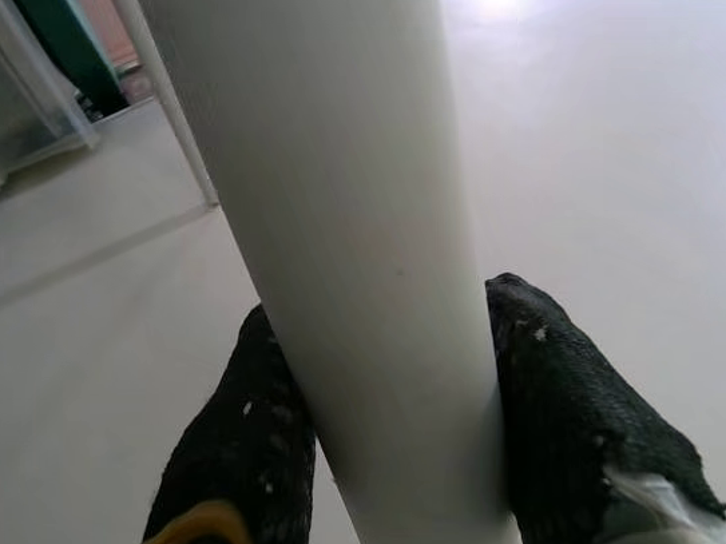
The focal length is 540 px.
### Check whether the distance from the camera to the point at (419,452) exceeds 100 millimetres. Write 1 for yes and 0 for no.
0

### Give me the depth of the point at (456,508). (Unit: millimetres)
Roughly 75 millimetres.

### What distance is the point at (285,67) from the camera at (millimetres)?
Roughly 53 millimetres.

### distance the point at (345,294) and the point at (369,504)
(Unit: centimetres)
They're about 3 centimetres apart.

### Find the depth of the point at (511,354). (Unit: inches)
Depth: 3 inches.

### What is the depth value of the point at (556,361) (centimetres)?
6 centimetres, roughly.

